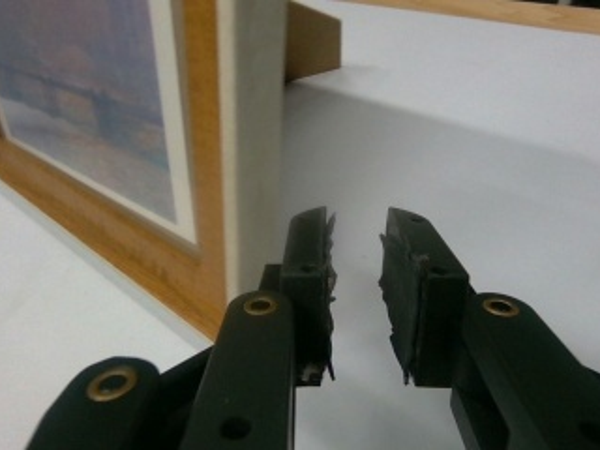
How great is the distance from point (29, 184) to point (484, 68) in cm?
29.6

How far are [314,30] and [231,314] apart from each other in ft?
0.797

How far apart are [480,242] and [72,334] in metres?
0.190

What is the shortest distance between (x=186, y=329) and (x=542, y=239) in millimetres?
161

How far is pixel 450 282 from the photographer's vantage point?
0.240ft

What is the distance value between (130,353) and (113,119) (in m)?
0.099

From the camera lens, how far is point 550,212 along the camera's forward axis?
0.597ft

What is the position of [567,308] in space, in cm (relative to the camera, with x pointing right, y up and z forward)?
(10.3, -3.2, 15.2)

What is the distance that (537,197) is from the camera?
18.8 centimetres

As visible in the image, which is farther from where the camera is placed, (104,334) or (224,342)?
(104,334)

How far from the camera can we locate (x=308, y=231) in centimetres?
9.4

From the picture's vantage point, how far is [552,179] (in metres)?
0.194

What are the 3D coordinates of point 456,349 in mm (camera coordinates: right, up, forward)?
(30, -24, 75)

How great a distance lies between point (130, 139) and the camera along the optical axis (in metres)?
0.167

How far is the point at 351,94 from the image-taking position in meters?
0.272

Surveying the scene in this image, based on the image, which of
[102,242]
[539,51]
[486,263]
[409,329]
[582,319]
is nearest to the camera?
[409,329]

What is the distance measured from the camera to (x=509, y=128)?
0.223 m

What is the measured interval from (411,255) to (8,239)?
0.248 metres

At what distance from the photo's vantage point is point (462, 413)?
7.1 centimetres

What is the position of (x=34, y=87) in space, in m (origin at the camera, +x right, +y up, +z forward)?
(-0.130, 0.068, 0.204)

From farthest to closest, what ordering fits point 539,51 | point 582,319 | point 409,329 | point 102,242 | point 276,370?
point 539,51
point 102,242
point 582,319
point 409,329
point 276,370

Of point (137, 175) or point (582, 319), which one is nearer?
point (582, 319)

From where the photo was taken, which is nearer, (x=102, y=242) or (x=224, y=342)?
(x=224, y=342)
